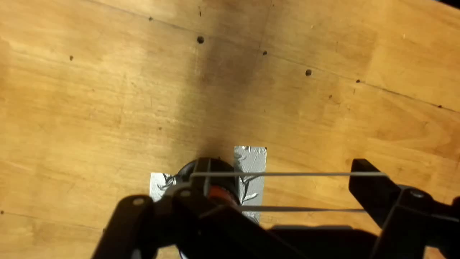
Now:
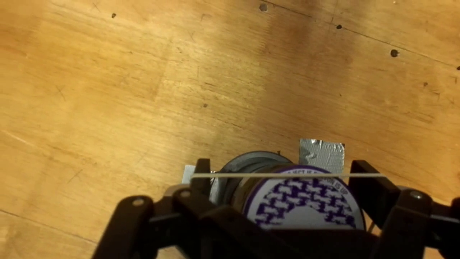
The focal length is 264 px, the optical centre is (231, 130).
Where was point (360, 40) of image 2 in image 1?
[281, 63]
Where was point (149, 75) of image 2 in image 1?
[112, 108]
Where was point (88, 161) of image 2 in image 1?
[78, 177]
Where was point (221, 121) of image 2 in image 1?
[174, 139]
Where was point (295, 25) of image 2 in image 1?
[228, 54]
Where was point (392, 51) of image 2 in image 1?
[307, 71]
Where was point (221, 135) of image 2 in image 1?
[175, 149]
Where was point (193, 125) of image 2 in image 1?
[153, 144]
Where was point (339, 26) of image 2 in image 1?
[265, 52]
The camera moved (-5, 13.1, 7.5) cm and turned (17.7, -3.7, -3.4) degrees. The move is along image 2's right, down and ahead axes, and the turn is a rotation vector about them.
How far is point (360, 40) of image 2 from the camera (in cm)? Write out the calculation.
In image 1: (281, 63)
Lens distortion: small
With the camera's turn undone = (281, 63) rotated by (-17.7, 3.7, 3.4) degrees = (299, 149)
Shift in y = 149 - 40 = 109 px
Pixels from centre = 149 - 130 = 19 px
Depth = (focal length × move down - pixels from centre × move ahead) / shift = (264 × 13.1 - 19 × 7.5) / 109 = (3458.4 - 142.5) / 109 = 3315.9 / 109 = 30.4 cm
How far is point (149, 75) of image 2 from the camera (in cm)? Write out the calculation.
In image 1: (112, 108)
Lens distortion: small
With the camera's turn undone = (112, 108) rotated by (-17.7, 3.7, 3.4) degrees = (129, 184)
Shift in y = 184 - 75 = 109 px
Pixels from centre = 184 - 130 = 54 px
Depth = (focal length × move down - pixels from centre × move ahead) / shift = (264 × 13.1 - 54 × 7.5) / 109 = (3458.4 - 405) / 109 = 3053.4 / 109 = 28.0 cm
